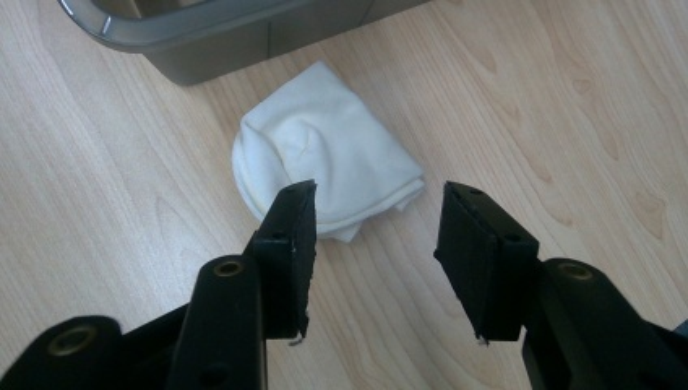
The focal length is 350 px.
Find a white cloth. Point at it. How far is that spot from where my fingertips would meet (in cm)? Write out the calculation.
Where the fingertips would meet: at (371, 215), depth ~ 11.2 cm
White cloth: at (312, 135), depth ~ 18.4 cm
Forward = object depth - fingertip depth = 18.4 - 11.2 = 7.2 cm
Right of the fingertips ~ -2.5 cm
Down from the fingertips ~ -3.7 cm
Total distance = sqrt(forward**2 + right**2 + down**2) = sqrt(7.2**2 + (-2.5)**2 + (-3.7)**2) = 8.5 cm
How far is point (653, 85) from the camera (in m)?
0.260
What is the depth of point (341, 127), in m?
0.194
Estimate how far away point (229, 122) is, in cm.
20.0
